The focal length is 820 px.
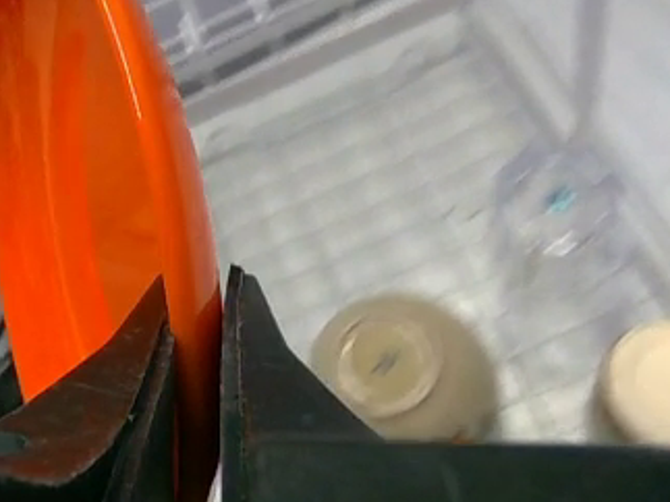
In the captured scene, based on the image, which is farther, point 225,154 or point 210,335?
point 225,154

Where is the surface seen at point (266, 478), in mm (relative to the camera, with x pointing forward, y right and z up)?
(33, -3, -9)

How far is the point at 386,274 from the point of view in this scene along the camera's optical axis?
1.959 feet

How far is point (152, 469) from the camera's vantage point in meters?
0.07

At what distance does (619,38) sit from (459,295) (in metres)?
0.24

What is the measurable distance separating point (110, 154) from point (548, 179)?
1.013 feet

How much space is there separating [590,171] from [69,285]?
31.1 centimetres

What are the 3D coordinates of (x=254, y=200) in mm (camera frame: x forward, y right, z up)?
(649, -65, 41)

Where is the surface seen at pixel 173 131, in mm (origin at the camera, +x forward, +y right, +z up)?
(116, -24, 17)

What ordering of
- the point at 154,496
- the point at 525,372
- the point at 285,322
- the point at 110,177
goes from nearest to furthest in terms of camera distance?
the point at 154,496
the point at 110,177
the point at 525,372
the point at 285,322

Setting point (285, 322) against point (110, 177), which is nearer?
point (110, 177)

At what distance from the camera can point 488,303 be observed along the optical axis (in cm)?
57.1

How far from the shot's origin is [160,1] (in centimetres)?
61.8

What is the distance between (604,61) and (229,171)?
302 mm

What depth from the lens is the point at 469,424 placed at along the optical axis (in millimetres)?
461

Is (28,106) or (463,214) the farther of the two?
(463,214)

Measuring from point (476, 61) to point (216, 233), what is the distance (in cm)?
24.7

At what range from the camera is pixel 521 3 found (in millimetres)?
671

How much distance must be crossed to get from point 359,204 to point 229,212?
0.347 feet

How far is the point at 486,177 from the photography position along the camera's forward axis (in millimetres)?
611

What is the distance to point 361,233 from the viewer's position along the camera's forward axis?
0.61 meters

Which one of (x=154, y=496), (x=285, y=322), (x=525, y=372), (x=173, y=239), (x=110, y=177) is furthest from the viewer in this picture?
(x=285, y=322)

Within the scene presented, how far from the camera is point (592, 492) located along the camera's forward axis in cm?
3.4
